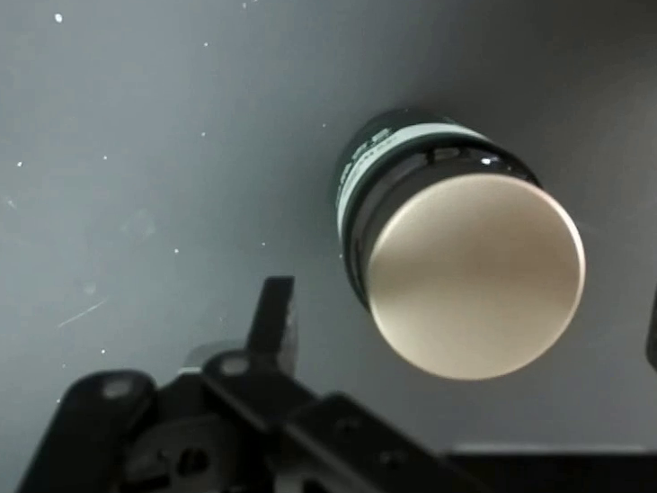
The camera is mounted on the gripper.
Prompt: Estimate depth: the point at [356, 352]. (Unit: cm) Answer in JSON.
Response: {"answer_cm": 30.2}

Prompt: Depth estimate for the point at [449, 368], please. (Unit: cm) Answer in JSON.
Response: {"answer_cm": 17.6}

Prompt: From the camera's point of view, is the point at [548, 437] or the point at [87, 388] farther away? Answer in JSON.
Response: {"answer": "point at [548, 437]"}

Prompt: Camera distance of the point at [85, 209]? (Unit: cm) Answer in JSON.
Response: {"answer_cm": 27.9}

Prompt: Tell me the distance between the camera and the point at [350, 307]. (Unit: cm) Answer in JSON.
Response: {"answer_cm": 29.5}

Prompt: So how far away from us is the point at [0, 174] in this picture? (Unit: cm) Answer in JSON.
Response: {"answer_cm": 27.4}

